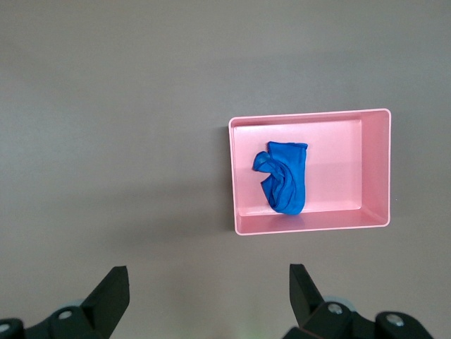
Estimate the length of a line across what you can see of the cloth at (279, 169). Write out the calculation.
True span ≈ 16.1 cm
Edge pixels: (278, 212), (280, 143)
Span in pixels = √((280 − 278)² + (212 − 143)²) = 69 px
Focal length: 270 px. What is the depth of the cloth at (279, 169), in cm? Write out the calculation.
Distance = focal length × true span / span in pixels = 270 × 16.1 / 69 = 63.0 cm
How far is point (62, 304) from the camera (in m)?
0.698
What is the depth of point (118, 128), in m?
0.640
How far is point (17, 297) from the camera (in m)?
0.698
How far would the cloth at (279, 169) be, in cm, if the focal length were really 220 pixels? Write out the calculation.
Distance = focal length × true span / span in pixels = 220 × 16.1 / 69 = 51.3 cm
